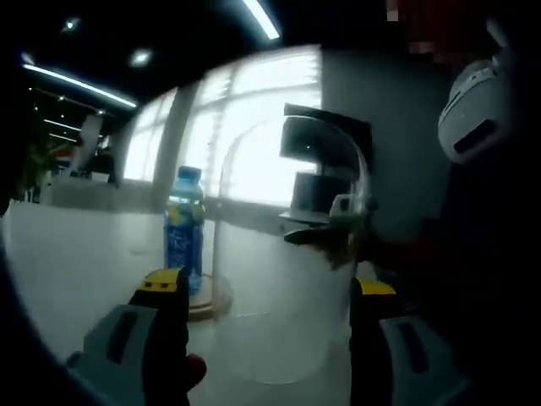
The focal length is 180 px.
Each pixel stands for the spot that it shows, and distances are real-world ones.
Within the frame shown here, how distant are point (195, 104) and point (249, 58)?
999mm

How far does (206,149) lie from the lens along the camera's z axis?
190.4cm

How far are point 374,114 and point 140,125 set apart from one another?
4.193 m

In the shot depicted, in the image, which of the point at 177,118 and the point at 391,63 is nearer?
the point at 391,63

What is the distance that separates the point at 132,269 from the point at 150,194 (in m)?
2.113

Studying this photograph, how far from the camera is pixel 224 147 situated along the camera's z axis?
180.0 cm

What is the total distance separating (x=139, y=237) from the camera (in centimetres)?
49.5

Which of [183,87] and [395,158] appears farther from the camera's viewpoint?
[183,87]

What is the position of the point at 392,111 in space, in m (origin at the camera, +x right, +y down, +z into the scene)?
(0.964, -0.692, 1.109)

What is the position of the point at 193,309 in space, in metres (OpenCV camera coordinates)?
(-0.121, 0.169, 0.205)

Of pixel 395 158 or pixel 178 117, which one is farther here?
pixel 178 117

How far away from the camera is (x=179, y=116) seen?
2.264 meters

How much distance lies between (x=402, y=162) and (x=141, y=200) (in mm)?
2732

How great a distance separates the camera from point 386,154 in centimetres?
110.6

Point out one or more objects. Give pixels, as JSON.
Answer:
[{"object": "clear glass dome cover", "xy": [288, 244]}]

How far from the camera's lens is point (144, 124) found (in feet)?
9.170

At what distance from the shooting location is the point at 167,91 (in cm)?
263.2

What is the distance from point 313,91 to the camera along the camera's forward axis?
1477 millimetres
